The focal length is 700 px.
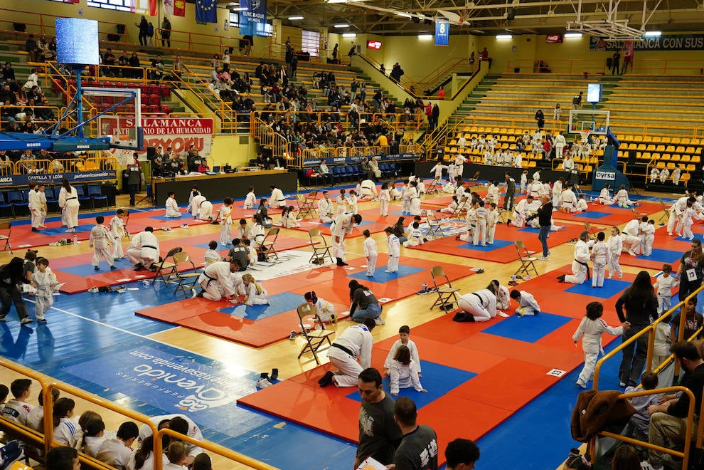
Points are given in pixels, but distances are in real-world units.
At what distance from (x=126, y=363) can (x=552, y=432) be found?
23.1 ft

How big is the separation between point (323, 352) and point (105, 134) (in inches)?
786

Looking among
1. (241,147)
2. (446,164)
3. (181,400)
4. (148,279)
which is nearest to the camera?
(181,400)

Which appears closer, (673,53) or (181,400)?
(181,400)

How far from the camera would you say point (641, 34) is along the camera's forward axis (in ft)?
98.1

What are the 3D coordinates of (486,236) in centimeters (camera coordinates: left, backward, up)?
(-433, -2227, -6)

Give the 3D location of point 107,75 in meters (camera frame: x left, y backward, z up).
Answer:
(11.02, -31.73, 7.18)

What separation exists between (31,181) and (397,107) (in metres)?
28.3

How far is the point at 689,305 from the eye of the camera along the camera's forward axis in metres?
10.8

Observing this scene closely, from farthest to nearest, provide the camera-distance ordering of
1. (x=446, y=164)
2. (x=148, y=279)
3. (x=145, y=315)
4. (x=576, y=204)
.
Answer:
(x=446, y=164) > (x=576, y=204) > (x=148, y=279) > (x=145, y=315)

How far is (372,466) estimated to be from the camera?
581cm

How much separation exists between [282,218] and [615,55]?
3093 centimetres

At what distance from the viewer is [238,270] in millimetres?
15643

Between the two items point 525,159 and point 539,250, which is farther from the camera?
point 525,159

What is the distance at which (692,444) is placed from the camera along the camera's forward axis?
6616 millimetres

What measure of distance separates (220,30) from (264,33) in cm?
1706

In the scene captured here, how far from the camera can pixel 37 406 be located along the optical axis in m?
8.93

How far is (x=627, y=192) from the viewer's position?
34.9m

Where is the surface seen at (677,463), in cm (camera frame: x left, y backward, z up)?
(-322, -679, -226)

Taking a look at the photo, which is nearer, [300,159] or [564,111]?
[300,159]

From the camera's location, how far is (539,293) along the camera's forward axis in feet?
54.6

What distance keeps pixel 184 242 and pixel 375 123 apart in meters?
24.4

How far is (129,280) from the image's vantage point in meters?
17.0
